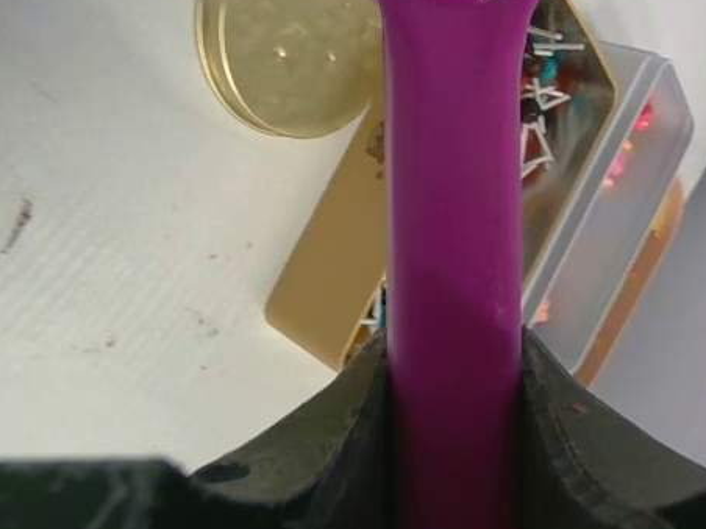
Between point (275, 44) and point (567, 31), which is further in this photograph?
point (567, 31)

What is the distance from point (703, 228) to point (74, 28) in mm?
668

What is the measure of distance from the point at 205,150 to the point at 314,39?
0.187 ft

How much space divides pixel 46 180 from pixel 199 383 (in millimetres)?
109

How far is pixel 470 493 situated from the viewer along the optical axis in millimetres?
111

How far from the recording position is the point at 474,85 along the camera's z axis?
0.358 ft

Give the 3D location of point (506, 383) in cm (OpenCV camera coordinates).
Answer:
(2.6, 2.0, 11.1)

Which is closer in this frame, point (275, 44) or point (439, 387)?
point (439, 387)

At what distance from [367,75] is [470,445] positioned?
19.7 cm

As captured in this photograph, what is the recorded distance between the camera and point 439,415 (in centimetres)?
11.1

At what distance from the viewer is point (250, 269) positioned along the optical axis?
29.1 cm

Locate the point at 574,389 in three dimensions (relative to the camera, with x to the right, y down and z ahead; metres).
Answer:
(0.035, 0.020, 0.102)

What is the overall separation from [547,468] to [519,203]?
0.164 ft

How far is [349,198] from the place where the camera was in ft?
0.949

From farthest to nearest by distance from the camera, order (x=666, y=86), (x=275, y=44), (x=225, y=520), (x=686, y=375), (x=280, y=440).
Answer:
(x=686, y=375)
(x=666, y=86)
(x=275, y=44)
(x=280, y=440)
(x=225, y=520)

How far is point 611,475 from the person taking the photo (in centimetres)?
6.9

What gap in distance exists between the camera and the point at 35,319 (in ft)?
0.781

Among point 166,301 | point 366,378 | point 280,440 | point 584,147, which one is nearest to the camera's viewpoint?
point 280,440

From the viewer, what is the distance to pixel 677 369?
25.12 inches

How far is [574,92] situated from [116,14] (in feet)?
0.792

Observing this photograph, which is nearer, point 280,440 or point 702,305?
point 280,440

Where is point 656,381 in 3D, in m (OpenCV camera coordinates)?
(0.307, 0.119, 0.643)

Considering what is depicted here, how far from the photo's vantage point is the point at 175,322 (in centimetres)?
27.6
